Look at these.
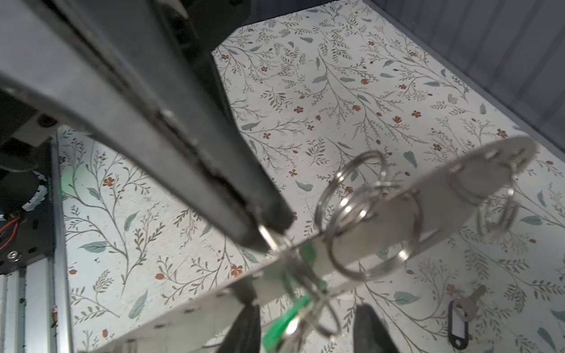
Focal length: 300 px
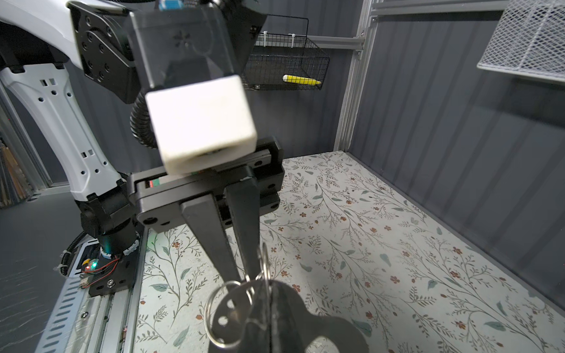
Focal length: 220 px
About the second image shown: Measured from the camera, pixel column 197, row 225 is 12.5 centimetres away.
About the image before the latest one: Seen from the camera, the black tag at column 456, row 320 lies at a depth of 34.9 centimetres.
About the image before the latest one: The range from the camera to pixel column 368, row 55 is 62.1 centimetres.
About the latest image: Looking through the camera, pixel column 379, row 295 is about 42.3 centimetres away.
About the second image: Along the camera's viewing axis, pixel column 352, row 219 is 58.7 centimetres out.
